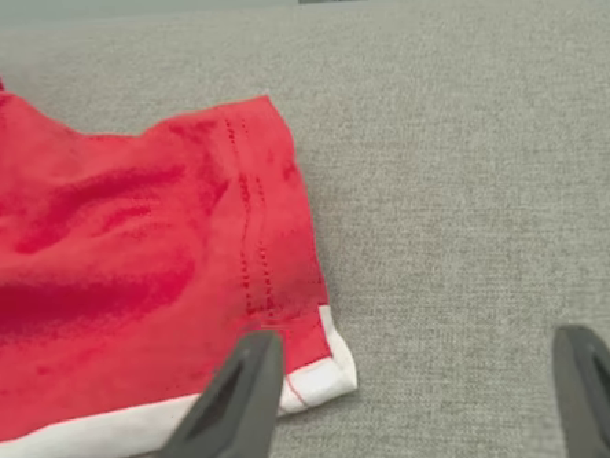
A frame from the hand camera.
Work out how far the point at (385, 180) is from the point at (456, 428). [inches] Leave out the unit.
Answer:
3.9
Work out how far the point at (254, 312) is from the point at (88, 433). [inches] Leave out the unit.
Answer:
1.9
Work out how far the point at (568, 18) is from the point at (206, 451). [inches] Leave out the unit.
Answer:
11.9
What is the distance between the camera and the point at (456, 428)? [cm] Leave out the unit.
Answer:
15.2
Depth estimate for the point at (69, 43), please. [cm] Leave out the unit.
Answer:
39.6
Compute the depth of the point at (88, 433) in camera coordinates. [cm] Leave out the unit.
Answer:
16.2
